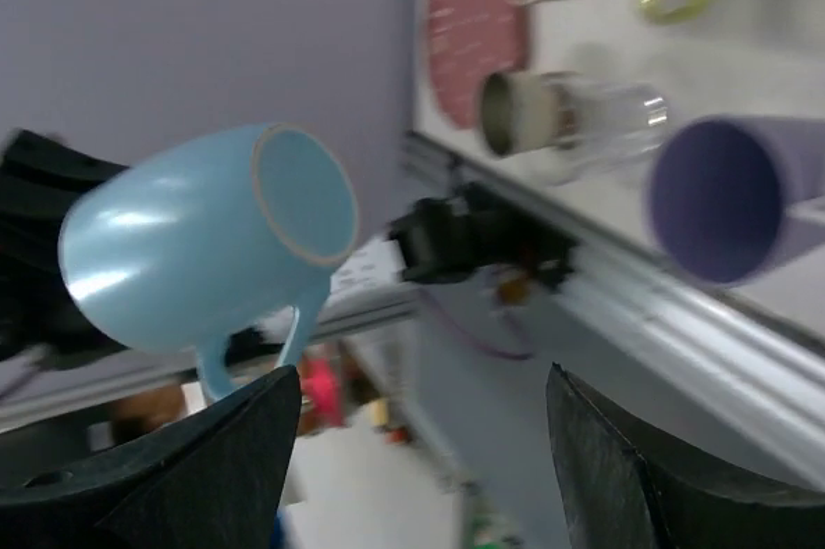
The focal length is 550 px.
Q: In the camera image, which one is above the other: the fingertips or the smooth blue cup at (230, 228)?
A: The smooth blue cup at (230, 228).
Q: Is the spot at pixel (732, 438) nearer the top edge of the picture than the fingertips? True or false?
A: False.
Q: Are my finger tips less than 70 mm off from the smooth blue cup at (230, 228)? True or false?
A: False.
